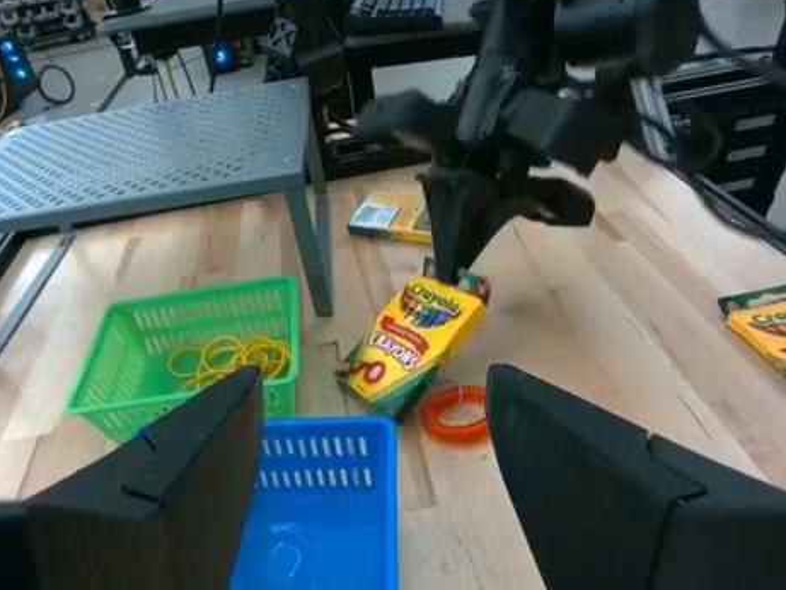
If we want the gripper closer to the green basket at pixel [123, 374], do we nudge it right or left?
left
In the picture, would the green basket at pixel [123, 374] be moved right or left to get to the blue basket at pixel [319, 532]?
right
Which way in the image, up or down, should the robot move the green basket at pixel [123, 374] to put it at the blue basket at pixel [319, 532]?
down
